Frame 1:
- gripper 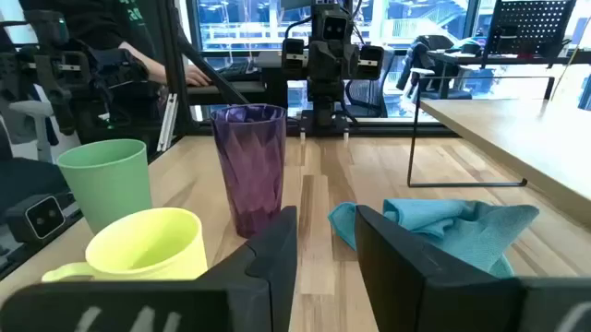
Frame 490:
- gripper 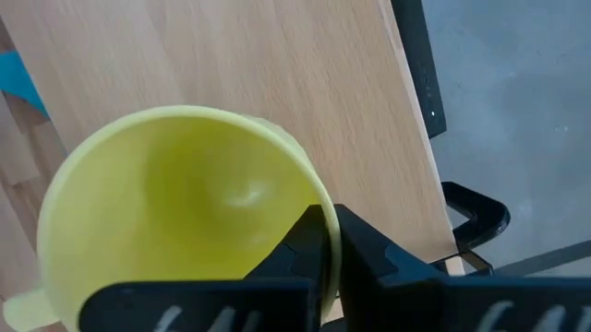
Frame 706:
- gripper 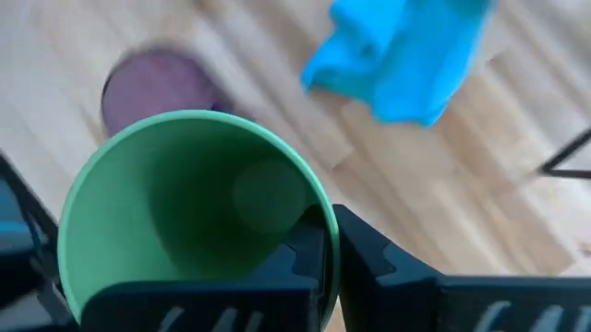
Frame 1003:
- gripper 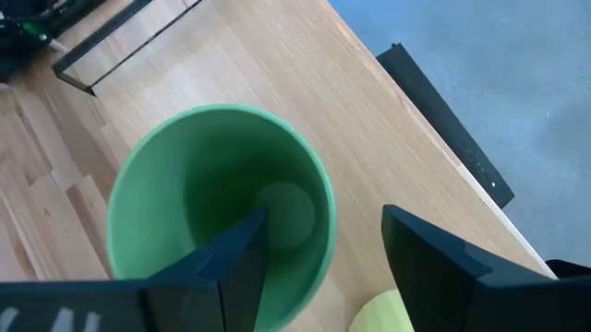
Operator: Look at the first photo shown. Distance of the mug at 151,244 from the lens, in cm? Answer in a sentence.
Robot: The camera is 29.4 cm from the mug at 151,244.
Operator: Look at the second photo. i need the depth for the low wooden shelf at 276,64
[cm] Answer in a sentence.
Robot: It's roughly 17.7 cm from the lens.
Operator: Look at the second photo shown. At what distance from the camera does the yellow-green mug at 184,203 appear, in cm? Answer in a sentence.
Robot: It's 13.3 cm away.
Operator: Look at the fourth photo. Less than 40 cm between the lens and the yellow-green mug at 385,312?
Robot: Yes
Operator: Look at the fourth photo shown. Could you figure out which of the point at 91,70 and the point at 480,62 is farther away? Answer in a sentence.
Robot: The point at 480,62 is further.
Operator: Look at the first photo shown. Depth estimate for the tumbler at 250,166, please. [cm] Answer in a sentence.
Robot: The tumbler at 250,166 sits about 34.6 cm away.
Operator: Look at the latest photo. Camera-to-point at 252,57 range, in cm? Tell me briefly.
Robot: Estimated at 25.4 cm.
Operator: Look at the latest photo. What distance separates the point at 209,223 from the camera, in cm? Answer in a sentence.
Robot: It's about 16.5 cm away.
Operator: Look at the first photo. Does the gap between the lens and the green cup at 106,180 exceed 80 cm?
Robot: No
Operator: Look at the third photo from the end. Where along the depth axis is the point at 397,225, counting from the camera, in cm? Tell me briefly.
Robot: About 18.5 cm.
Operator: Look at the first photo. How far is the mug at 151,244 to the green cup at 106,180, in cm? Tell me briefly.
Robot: Roughly 8.9 cm in a straight line.
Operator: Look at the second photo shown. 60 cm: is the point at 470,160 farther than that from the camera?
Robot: Yes
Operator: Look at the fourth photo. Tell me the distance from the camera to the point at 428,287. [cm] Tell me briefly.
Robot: About 7.6 cm from the camera.
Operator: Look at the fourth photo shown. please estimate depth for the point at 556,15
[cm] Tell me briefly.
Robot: 119.0 cm, roughly.
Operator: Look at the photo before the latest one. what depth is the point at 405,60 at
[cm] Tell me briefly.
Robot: Somewhere near 33.1 cm.
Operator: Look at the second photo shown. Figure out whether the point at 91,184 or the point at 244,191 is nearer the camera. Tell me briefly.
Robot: Going with the point at 91,184.
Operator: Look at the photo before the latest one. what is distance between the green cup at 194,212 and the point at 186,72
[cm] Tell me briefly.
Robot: About 11.3 cm.
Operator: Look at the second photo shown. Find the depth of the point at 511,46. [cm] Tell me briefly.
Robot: Somewhere near 110.7 cm.
